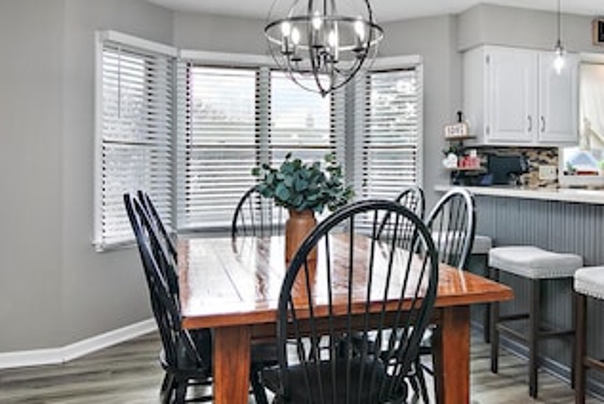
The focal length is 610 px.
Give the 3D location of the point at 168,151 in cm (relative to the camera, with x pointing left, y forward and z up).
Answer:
(103, 499, 41)

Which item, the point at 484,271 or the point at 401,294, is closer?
the point at 401,294

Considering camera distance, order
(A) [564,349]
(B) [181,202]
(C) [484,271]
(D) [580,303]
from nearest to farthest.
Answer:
(D) [580,303], (A) [564,349], (C) [484,271], (B) [181,202]

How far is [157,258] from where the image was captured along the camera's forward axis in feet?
7.48

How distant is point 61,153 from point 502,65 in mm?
3295

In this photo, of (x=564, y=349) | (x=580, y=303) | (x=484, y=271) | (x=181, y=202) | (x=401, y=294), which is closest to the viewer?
(x=401, y=294)

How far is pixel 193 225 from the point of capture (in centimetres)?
506

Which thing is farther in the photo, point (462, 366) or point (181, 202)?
point (181, 202)

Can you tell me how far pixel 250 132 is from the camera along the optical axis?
519cm

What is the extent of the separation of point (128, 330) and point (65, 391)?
109 cm

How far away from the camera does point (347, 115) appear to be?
529cm

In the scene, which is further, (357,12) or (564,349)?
(357,12)

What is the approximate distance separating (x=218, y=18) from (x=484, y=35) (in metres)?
2.19

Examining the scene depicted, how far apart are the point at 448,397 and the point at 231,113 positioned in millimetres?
3459

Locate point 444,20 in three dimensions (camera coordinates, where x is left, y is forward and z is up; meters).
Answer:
(-1.21, 4.95, 1.53)

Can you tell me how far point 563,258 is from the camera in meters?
3.13

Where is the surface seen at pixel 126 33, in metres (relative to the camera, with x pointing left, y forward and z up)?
(1.25, 4.58, 1.23)

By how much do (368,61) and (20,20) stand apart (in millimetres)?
2612

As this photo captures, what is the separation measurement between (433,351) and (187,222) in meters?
3.15

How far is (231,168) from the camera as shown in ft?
16.9

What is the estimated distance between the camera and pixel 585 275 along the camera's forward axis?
268 cm

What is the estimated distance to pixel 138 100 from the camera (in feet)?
15.4

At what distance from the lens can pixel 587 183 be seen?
5.36m
